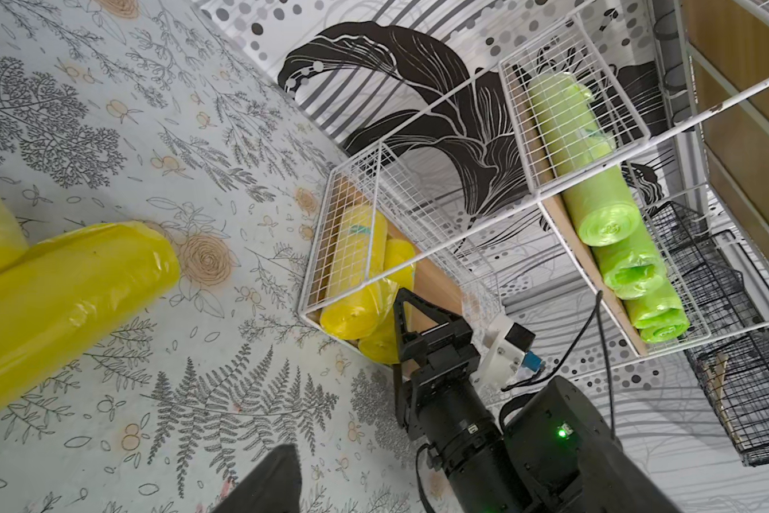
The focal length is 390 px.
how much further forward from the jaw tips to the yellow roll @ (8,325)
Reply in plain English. Along where the gripper points, the separation between its tips and the yellow roll @ (8,325) is 72 mm.
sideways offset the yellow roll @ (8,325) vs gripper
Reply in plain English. To line the gripper up with the yellow roll @ (8,325), it needs to move 186 mm to the left.
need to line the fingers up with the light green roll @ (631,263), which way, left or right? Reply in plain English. In the photo, the light green roll @ (631,263) is found to the right of the gripper.
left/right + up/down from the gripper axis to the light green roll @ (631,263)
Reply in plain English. The in-plane displacement from the gripper axis to the light green roll @ (631,263) amounts to 160 mm to the right and 73 mm down.
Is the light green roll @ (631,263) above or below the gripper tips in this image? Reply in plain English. In the image, the light green roll @ (631,263) is above the gripper tips.
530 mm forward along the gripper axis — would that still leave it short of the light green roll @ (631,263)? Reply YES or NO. NO.
